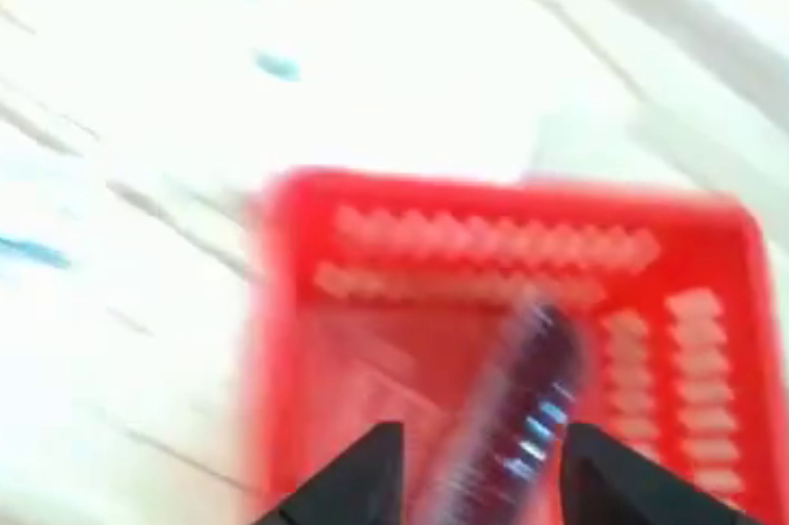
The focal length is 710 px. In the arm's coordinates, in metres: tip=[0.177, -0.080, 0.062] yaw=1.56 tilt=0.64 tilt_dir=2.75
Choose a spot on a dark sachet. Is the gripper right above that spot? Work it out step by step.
Dark sachet: pixel (530, 381)
Where the gripper would land: (377, 469)
Gap right in the image ≈ 0.034 m
Gap up in the image ≈ 0.021 m
Image right, in the arm's axes = (cos(yaw), sin(yaw)) = (cos(1.56), sin(1.56)) = (0.011, 1.000)
Image up, in the arm's axes = (-sin(yaw), cos(yaw)) = (-1.000, 0.011)
Move = gap right × image right + gap up × image up = 0.034 × (0.011, 1.000) + 0.021 × (-1.000, 0.011) = (-0.021, 0.034) m
Goal = tip + move = (0.177, -0.080) + (-0.021, 0.034) = (0.156, -0.046) m
Length of the move = √((-0.021)² + 0.034²) = 0.040 m
Lined up (within 0.02 m)? 0.040 ≥ 0.02, so no
